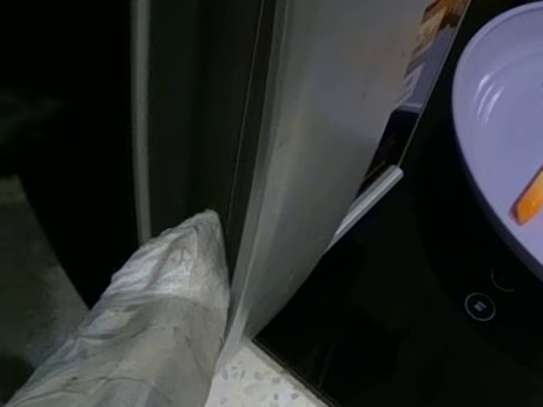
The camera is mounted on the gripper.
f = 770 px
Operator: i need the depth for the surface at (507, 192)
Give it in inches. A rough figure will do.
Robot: 12 inches
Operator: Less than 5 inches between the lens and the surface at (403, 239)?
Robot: no
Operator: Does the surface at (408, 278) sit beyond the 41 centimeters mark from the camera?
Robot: no
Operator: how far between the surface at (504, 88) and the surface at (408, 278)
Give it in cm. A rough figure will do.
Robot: 12 centimeters
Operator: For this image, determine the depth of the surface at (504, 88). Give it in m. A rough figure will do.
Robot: 0.35 meters
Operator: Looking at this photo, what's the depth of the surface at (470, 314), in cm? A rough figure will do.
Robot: 28 centimeters
